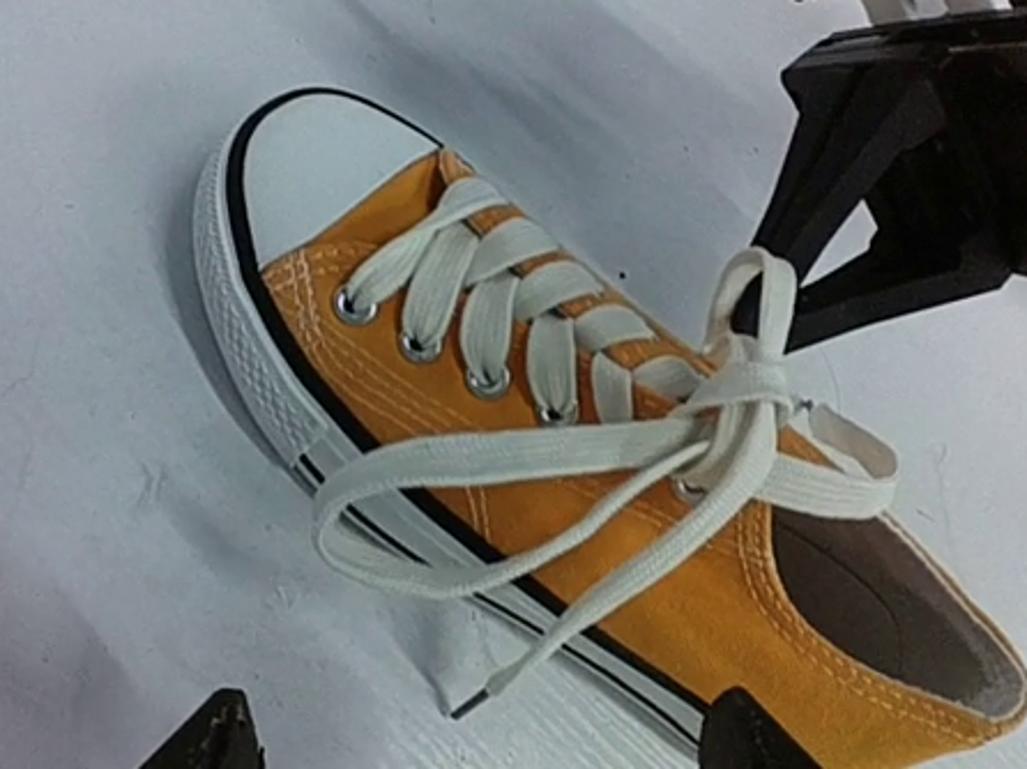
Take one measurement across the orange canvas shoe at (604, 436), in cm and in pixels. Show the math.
Real size ≈ 10.9 cm
Opposite edges: (360, 580), (785, 331)
Size in the image = √((785 − 360)² + (580 − 331)²) = 493 px
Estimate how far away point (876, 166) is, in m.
0.172
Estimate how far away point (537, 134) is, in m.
0.282
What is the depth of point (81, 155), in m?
0.213
